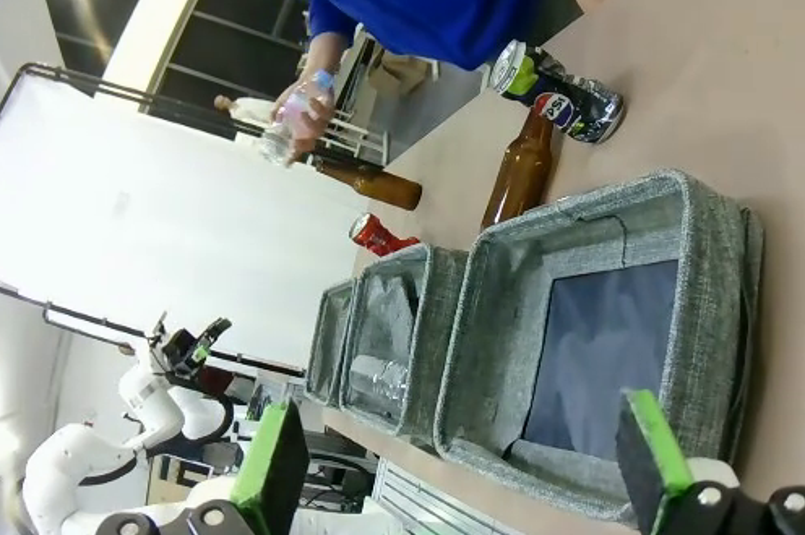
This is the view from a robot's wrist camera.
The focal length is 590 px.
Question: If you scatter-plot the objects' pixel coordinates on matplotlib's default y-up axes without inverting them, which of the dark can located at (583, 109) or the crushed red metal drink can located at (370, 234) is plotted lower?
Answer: the dark can

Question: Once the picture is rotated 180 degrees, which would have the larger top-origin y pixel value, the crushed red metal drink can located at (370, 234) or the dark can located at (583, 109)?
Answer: the dark can

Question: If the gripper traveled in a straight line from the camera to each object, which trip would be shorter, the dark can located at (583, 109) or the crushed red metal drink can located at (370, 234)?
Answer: the dark can

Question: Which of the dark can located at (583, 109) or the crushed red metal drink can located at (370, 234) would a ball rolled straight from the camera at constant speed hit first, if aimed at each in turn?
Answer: the dark can

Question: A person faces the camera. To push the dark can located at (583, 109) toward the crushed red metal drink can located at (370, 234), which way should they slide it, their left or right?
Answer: right

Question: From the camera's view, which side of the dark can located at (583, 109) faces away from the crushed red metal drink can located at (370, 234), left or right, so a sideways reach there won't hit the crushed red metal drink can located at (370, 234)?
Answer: right

